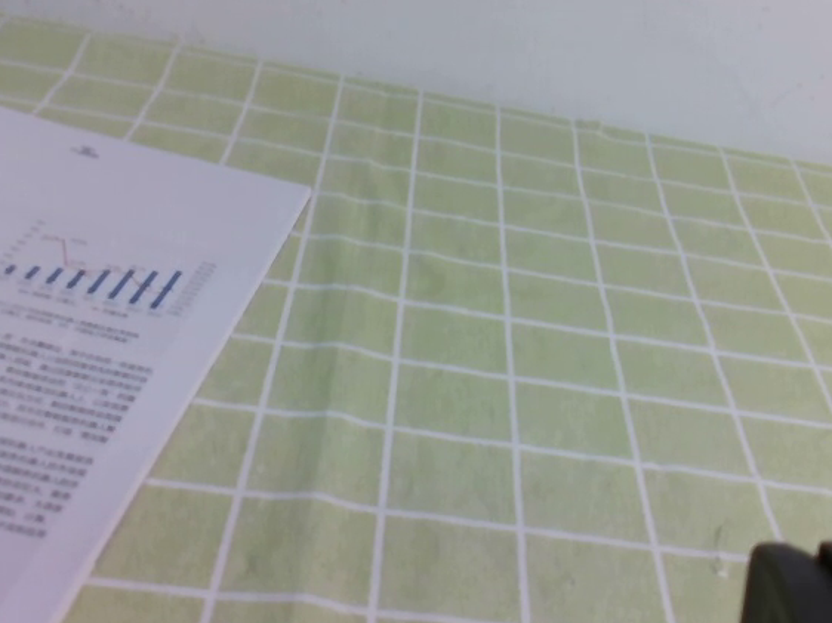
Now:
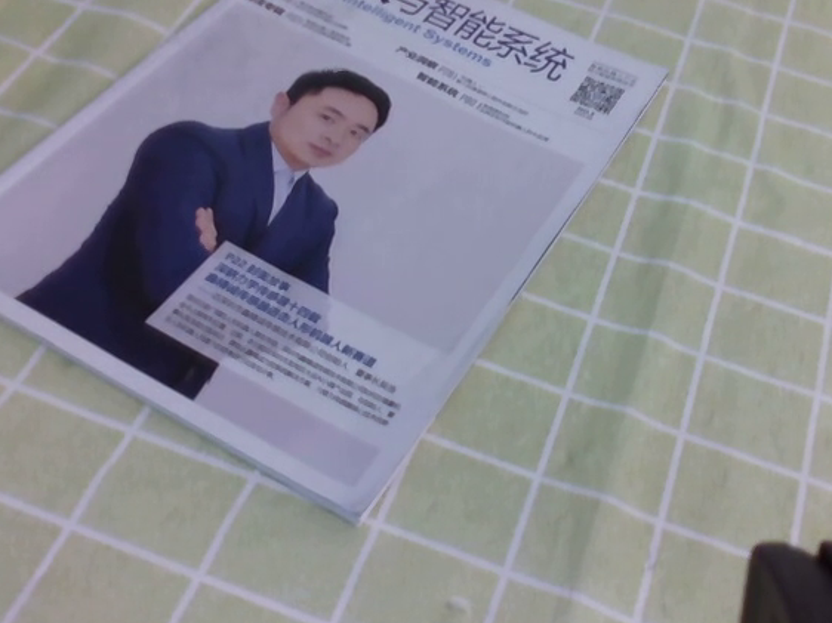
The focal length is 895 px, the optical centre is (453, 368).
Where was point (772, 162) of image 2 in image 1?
[425, 247]
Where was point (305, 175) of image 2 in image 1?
out of view
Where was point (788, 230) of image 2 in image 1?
[454, 302]
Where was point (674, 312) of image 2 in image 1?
[351, 391]
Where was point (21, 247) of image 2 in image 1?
out of view
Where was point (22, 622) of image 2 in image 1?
out of view
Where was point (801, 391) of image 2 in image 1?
[499, 444]
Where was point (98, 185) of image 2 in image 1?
out of view
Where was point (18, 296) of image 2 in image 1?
out of view
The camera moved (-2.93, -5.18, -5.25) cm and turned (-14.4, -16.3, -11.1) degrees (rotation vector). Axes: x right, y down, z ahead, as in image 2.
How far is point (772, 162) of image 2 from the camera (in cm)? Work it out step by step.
Match in image 1: (425, 247)
Lens distortion: small
Without the rotation = (425, 247) rotated by (14.4, 16.3, 11.1) degrees = (742, 18)
Disparity in y = 18 − 162 = -144 px
Pixels from centre = 18 − 368 = -350 px
Depth = (focal length × move down − pixels from centre × move ahead) ÷ disparity = (895 × (-5.18) − (-350) × (-5.25)) ÷ (-144) = (-4636.1 − 1837.5) ÷ (-144) = -6473.6 ÷ (-144) = 45.0 cm
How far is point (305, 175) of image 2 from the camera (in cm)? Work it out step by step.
Match in image 1: out of view, so can't triangulate
Depth ≈ 40.6 cm
